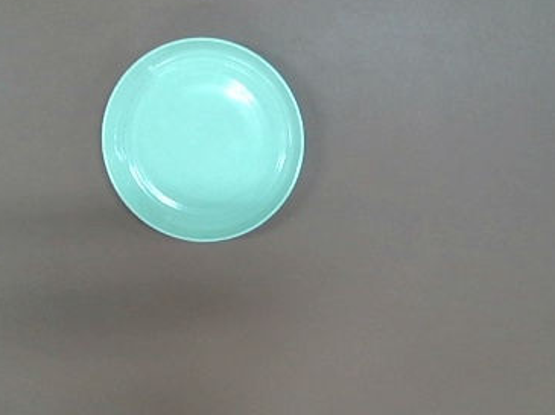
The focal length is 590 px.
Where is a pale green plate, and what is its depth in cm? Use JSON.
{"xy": [204, 139], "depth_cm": 59.4}
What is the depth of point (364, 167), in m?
0.60
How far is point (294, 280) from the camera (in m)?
0.62
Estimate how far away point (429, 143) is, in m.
0.59
